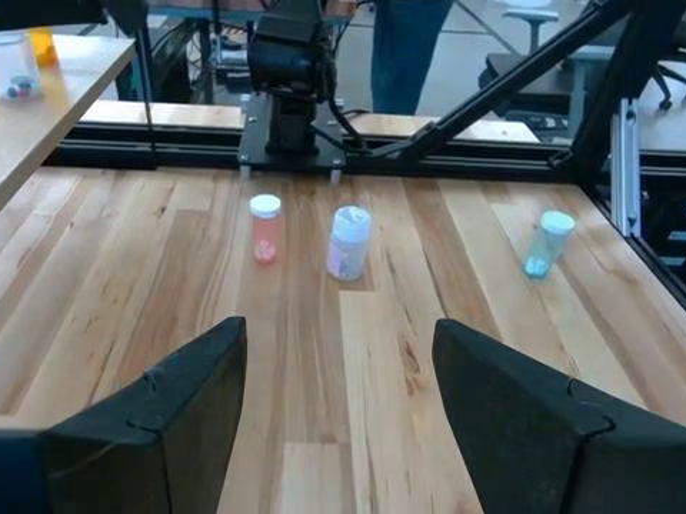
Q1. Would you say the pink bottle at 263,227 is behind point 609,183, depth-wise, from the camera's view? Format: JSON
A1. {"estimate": false}

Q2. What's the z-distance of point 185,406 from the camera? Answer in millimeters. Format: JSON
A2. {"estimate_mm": 63}

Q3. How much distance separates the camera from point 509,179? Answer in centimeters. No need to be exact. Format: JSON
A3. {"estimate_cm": 59}

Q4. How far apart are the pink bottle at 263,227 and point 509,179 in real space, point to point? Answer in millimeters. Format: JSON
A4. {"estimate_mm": 338}

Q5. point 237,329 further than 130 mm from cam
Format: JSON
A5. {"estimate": false}

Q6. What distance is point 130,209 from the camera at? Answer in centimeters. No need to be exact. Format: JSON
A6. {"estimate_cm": 47}

